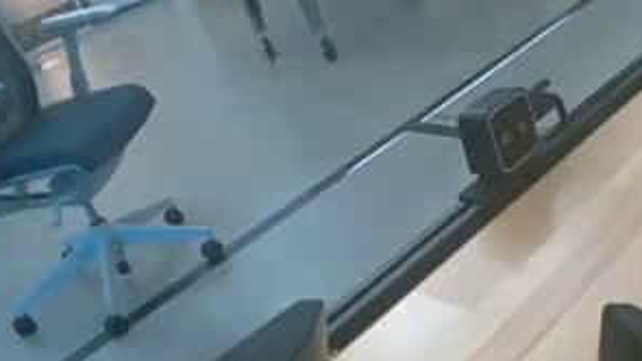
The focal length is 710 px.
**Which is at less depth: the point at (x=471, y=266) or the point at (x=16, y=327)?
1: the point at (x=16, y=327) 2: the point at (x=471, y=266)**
2

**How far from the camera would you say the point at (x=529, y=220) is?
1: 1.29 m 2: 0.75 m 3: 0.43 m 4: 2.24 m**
3

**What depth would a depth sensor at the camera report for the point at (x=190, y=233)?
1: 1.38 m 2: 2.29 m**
2

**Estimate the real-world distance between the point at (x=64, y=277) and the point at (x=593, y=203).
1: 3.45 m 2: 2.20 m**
2

